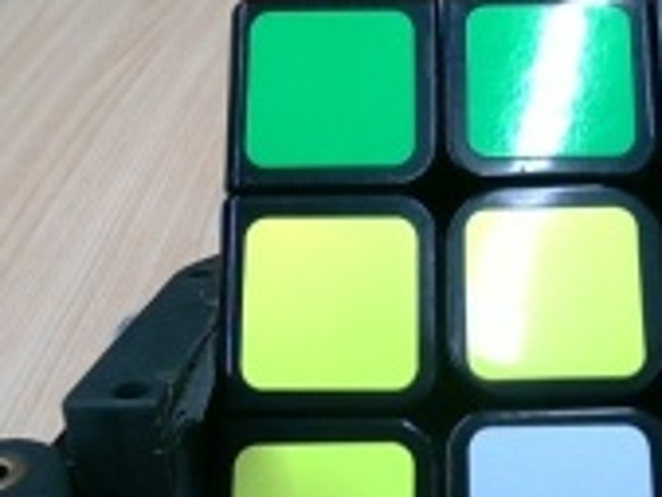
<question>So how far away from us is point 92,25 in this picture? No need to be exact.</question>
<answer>0.45 m</answer>
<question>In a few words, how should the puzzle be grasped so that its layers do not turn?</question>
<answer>Grip opposite faces evenly and gently.</answer>
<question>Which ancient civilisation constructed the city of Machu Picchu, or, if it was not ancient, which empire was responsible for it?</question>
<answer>Machu Picchu was constructed by the Inca Empire in the fifteenth century.</answer>
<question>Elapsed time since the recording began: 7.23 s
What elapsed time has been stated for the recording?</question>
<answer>The stated elapsed time is 7.23 s.</answer>
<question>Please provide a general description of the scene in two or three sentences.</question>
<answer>A close-up view shows part of a puzzle cube with a black frame and coloured square tiles. A dark mechanical part, likely belonging to the gripper, is visible at the lower left. The background is a pale surface with a wood-grain pattern.</answer>
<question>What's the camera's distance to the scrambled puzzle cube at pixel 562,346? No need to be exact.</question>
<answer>0.08 m</answer>
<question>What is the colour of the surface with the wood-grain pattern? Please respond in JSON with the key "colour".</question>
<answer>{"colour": "light beige"}</answer>
